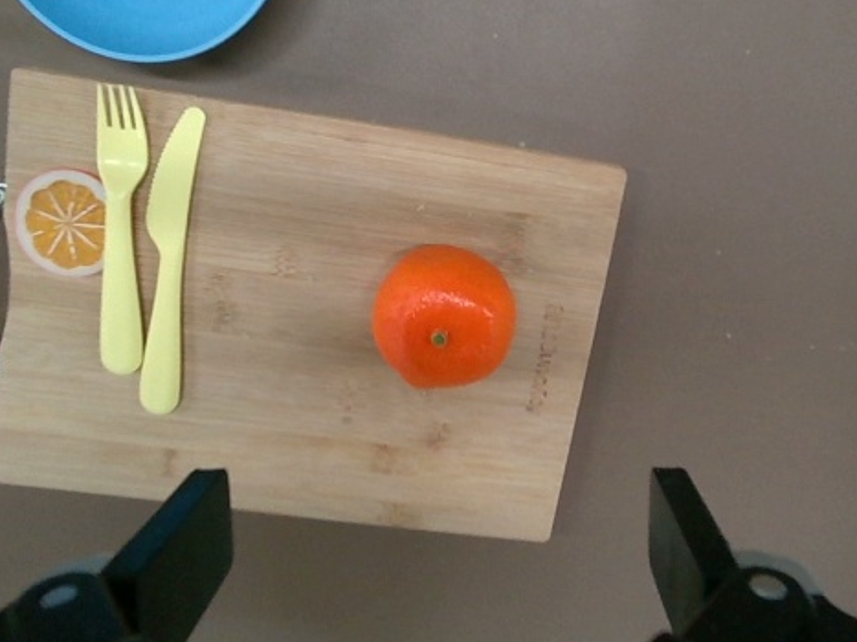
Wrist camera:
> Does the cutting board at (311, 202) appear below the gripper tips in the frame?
no
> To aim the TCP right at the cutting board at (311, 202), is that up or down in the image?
up
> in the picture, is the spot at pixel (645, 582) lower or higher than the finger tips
lower
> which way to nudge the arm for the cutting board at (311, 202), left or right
left
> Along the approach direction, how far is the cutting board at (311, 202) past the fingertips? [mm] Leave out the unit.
227
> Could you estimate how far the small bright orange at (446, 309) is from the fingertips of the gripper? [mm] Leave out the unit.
182
